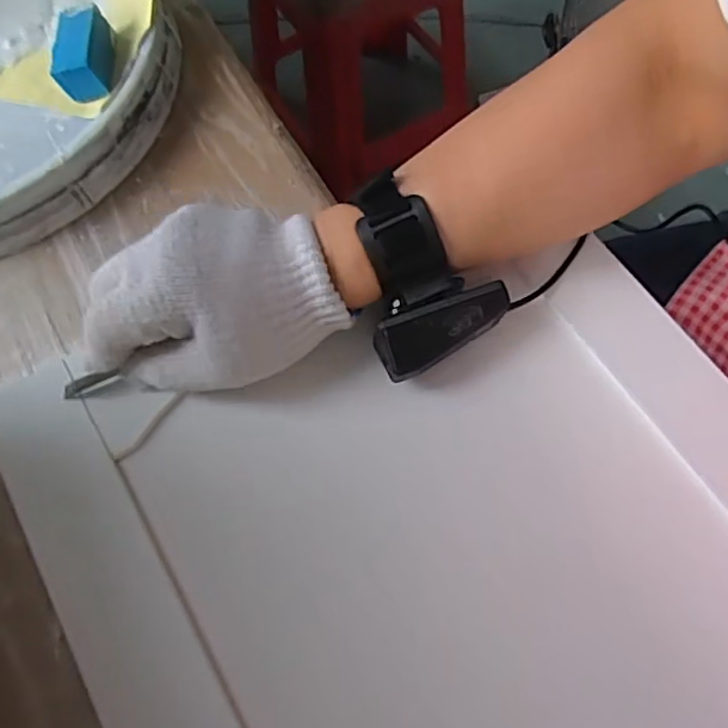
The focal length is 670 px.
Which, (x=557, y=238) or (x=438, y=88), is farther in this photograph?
(x=438, y=88)

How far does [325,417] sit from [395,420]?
0.04 metres

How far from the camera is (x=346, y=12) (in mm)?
981

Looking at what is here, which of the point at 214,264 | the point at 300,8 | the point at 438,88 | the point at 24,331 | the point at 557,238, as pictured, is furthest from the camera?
the point at 438,88

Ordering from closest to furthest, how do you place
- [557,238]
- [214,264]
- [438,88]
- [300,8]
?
1. [214,264]
2. [557,238]
3. [300,8]
4. [438,88]

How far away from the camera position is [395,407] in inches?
14.22

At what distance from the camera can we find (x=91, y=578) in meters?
0.32

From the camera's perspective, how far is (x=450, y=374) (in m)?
0.36

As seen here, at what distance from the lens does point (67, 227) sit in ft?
1.35

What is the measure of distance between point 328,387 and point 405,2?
88.6 cm

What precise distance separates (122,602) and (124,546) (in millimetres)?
26

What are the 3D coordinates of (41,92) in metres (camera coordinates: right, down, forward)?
(-0.203, -0.172, 0.421)

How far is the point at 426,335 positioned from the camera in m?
0.33

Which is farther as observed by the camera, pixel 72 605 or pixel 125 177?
pixel 125 177

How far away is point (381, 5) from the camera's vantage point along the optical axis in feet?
3.29

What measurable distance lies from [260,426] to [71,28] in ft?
0.90

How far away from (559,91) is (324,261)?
0.440 feet

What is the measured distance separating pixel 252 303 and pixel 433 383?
11.0cm

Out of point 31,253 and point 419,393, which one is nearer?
point 419,393

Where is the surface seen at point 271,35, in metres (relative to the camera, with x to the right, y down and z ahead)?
(-0.183, -0.656, 1.305)

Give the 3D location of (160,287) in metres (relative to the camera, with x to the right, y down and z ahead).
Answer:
(-0.089, -0.035, 0.296)

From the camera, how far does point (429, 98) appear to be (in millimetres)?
1457

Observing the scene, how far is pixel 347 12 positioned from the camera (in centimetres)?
98.3
